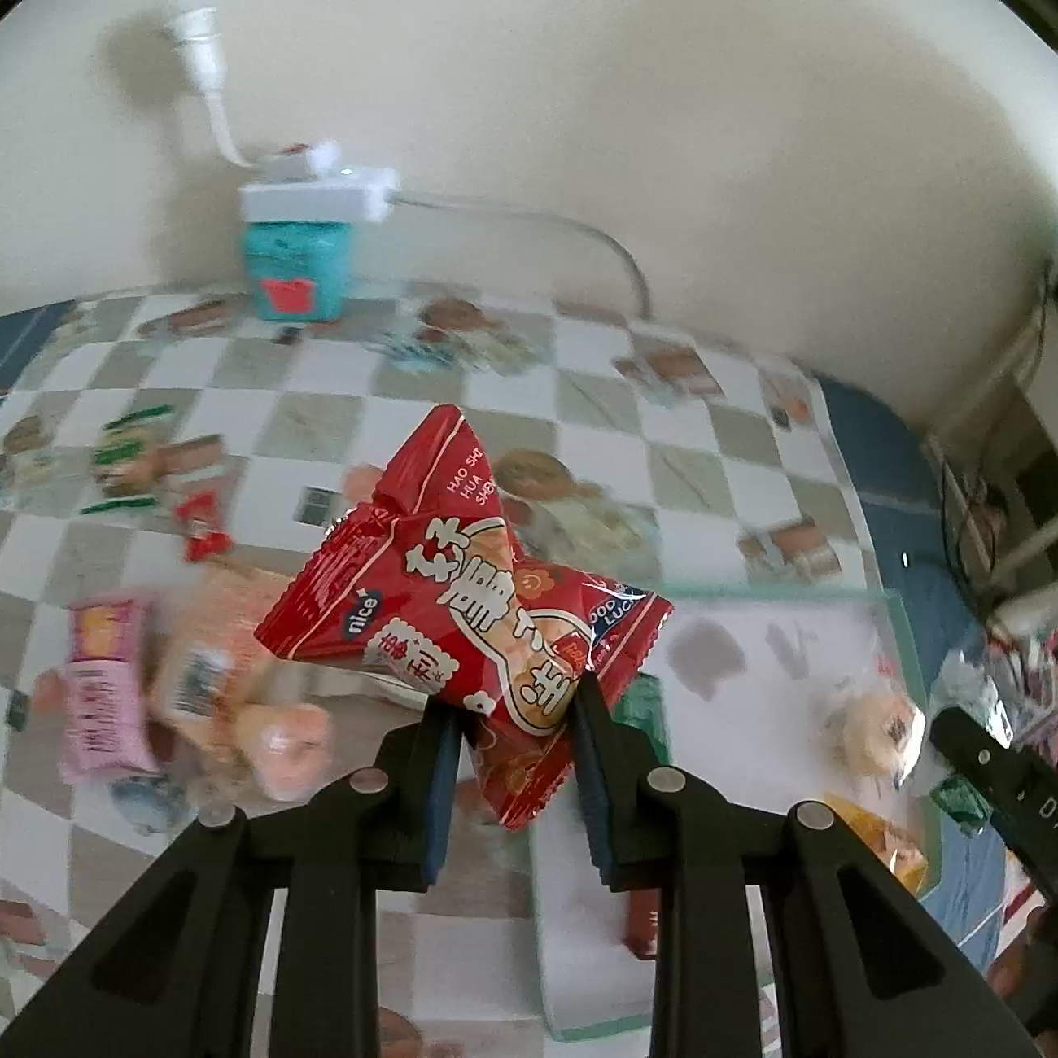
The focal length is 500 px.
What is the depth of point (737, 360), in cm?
41.4
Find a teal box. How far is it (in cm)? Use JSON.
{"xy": [297, 262], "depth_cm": 29.5}
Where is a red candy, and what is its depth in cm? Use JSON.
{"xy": [423, 589], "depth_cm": 9.6}
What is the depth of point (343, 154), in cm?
27.9
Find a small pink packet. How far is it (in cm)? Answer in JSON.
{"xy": [107, 744], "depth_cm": 16.4}
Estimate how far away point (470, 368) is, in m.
0.354
